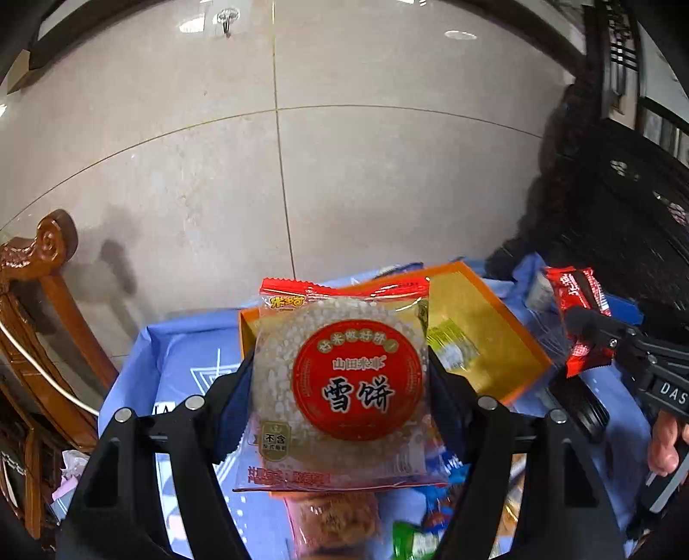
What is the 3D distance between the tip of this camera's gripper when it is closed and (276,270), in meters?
0.321

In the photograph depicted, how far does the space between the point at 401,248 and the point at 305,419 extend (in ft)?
1.360

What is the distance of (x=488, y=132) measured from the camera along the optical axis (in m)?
0.349

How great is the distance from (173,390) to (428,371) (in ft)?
1.312

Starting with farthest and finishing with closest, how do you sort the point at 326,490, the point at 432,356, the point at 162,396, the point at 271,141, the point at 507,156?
the point at 507,156 > the point at 162,396 > the point at 271,141 > the point at 432,356 > the point at 326,490

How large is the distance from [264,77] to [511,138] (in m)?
0.430

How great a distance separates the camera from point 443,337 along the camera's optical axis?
0.395m

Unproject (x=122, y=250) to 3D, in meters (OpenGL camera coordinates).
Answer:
(-0.349, 0.053, -0.314)

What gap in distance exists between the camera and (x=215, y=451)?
0.200 feet

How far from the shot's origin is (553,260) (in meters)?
0.452

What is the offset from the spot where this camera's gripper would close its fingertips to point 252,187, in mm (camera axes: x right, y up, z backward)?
(-119, 165, -198)

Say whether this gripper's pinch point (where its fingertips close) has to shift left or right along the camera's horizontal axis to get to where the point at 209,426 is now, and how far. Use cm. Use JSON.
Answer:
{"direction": "left", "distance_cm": 4.0}

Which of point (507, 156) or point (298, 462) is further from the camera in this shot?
point (507, 156)

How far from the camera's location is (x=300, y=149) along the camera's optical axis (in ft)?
1.026

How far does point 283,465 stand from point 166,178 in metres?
0.357

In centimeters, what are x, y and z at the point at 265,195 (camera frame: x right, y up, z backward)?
(-10.5, 12.1, -34.1)

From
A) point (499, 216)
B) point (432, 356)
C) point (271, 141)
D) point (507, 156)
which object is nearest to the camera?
point (432, 356)

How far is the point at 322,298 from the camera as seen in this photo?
11.6 centimetres

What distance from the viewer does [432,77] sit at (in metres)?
0.275

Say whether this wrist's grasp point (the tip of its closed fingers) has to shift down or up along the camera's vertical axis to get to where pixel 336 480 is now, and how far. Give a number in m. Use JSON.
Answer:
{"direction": "down", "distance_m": 0.035}

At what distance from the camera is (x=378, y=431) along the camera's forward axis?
8.7cm

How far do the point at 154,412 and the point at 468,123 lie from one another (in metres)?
0.670

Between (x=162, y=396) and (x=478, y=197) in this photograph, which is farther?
(x=478, y=197)

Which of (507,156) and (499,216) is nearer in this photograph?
(507,156)

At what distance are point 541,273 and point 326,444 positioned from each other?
0.531 m

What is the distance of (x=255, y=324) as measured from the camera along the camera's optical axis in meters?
0.326

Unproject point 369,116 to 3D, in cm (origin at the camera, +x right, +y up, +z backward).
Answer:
(3.8, 22.4, -30.3)
